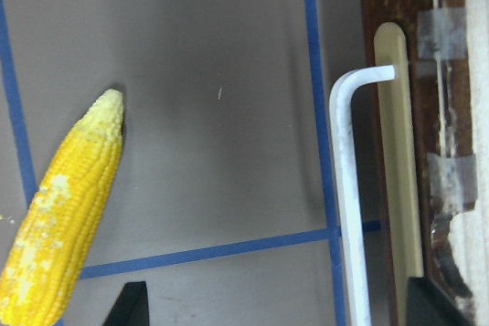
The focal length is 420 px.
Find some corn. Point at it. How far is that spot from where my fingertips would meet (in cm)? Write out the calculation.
Where the fingertips would meet: pixel (273, 288), depth ~ 16.0 cm
Corn: pixel (40, 274), depth ~ 29.2 cm
Forward = object depth - fingertip depth = 29.2 - 16.0 = 13.2 cm
Right of the fingertips ~ -15.1 cm
Down from the fingertips ~ 3.8 cm
Straight-line distance = sqrt(forward**2 + right**2 + down**2) = sqrt(13.2**2 + (-15.1)**2 + 3.8**2) = 20.4 cm
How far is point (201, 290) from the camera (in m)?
0.36
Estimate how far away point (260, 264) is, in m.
0.37
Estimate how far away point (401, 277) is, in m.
0.24
